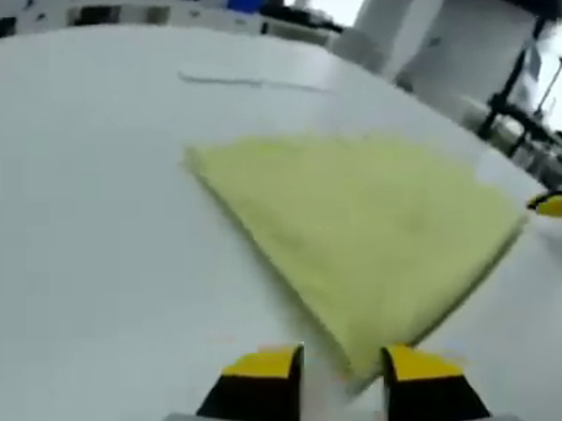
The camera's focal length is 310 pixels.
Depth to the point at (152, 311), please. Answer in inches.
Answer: 5.3 in
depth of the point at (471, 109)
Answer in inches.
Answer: 71.4 in
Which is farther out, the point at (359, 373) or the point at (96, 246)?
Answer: the point at (96, 246)
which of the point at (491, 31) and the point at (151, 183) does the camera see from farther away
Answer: the point at (491, 31)
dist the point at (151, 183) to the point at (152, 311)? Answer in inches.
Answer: 4.1 in
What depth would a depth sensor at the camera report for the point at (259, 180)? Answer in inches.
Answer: 9.3 in
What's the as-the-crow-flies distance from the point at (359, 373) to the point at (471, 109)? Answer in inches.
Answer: 89.8 in
